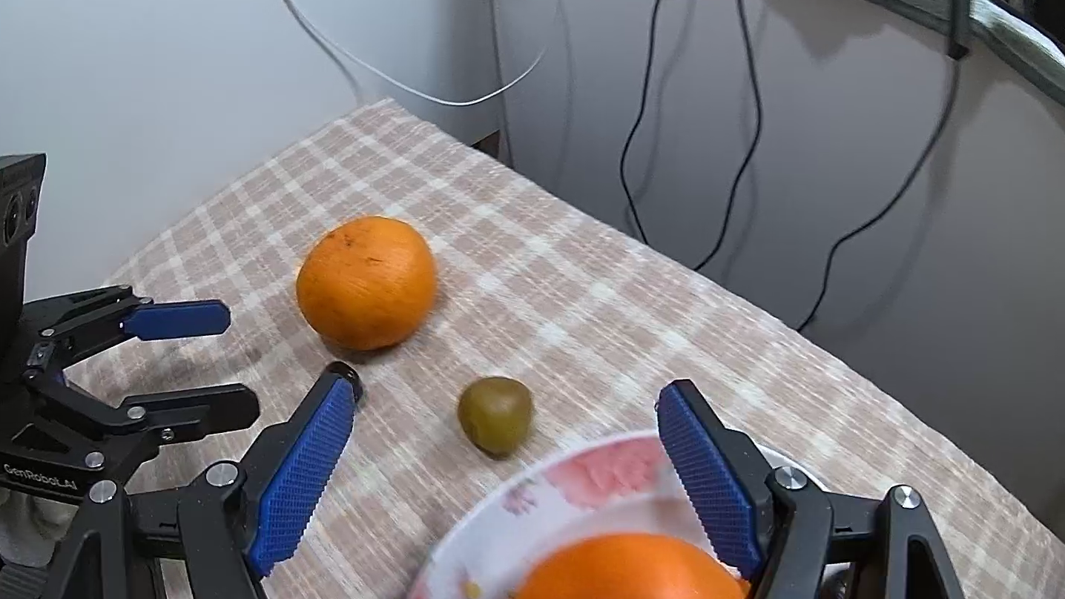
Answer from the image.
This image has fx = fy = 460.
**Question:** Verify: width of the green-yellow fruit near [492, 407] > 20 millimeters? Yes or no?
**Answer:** yes

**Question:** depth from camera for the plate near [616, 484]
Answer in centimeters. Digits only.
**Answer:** 15.4

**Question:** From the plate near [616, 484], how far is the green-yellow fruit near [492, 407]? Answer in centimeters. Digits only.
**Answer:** 5.9

